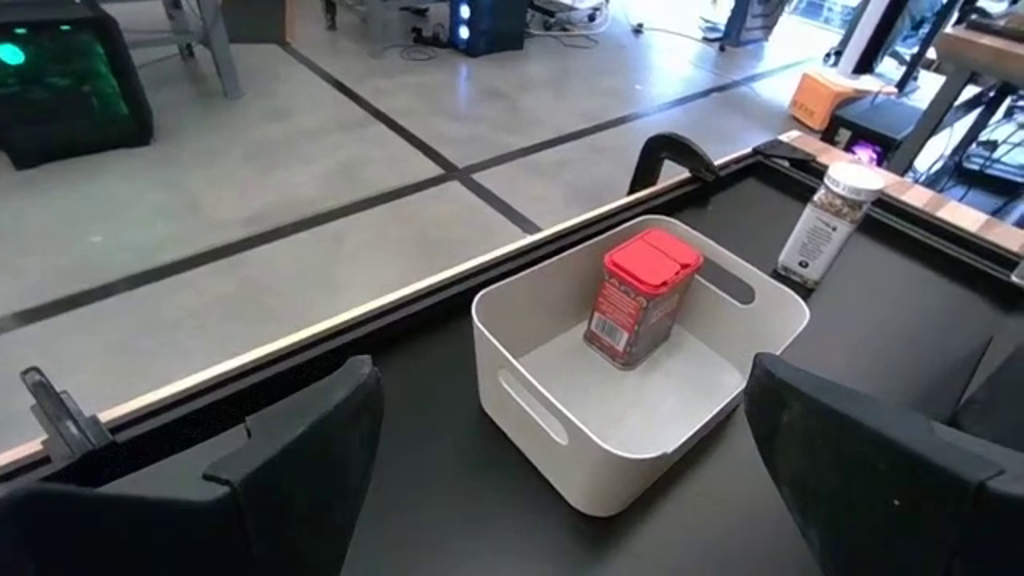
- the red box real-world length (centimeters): 10.1
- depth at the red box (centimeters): 33.6
